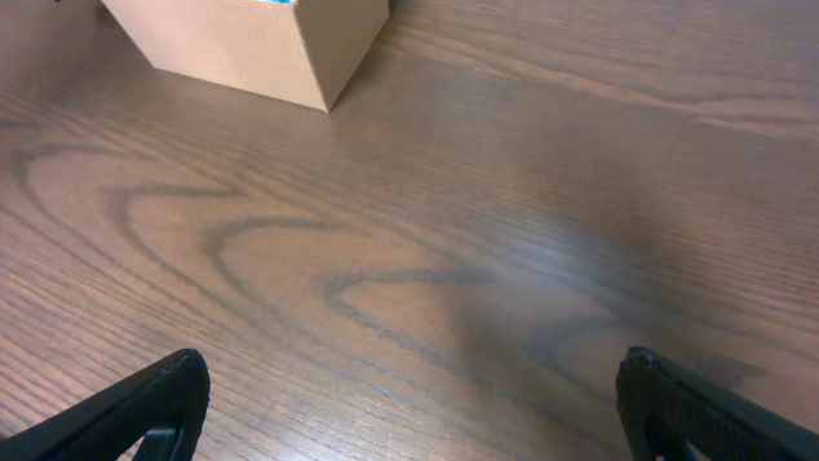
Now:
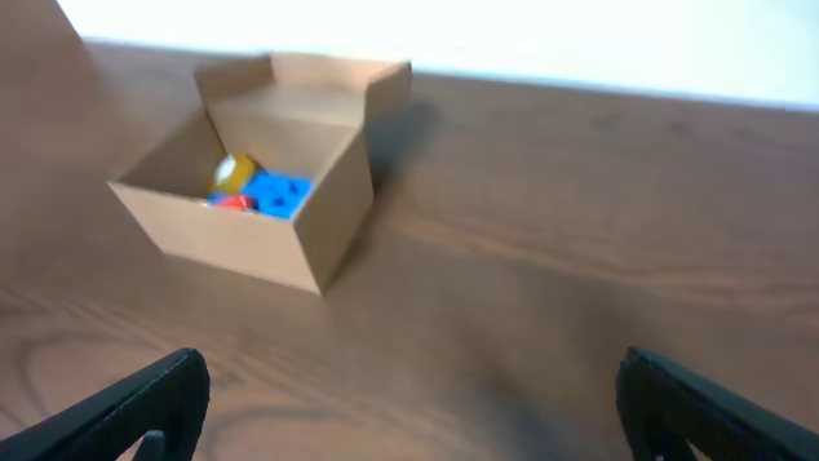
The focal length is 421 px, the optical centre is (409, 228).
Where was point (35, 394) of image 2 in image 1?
[37, 200]
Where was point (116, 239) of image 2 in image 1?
[104, 55]
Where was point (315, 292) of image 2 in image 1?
[322, 109]
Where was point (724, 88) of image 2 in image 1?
out of view
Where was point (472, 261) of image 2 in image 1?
[498, 82]
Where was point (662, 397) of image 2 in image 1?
on the gripper
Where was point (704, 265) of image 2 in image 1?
[769, 93]
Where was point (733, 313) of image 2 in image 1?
[793, 143]
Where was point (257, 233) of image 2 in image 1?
[254, 28]
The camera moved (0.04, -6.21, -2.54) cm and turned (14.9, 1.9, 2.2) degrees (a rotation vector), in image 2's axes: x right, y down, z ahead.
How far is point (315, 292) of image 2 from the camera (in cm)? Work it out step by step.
Same point in image 1: (322, 109)
Lens distortion: small
With the camera's turn undone = (322, 109) rotated by (-14.9, -1.9, -2.2) degrees = (308, 225)
Disparity in y = 225 - 292 = -67 px
Pixels from centre = 225 - 228 = -3 px
Depth = (focal length * move down - pixels from centre * move ahead) / disparity = (421 * (-6.21) - (-3) * (-2.54)) / (-67) = (-2614.41 - 7.62) / (-67) = -2622.03 / (-67) = 39.1 cm
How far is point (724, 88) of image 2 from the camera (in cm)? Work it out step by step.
Same point in image 1: out of view, so can't triangulate
Depth: about 55.1 cm
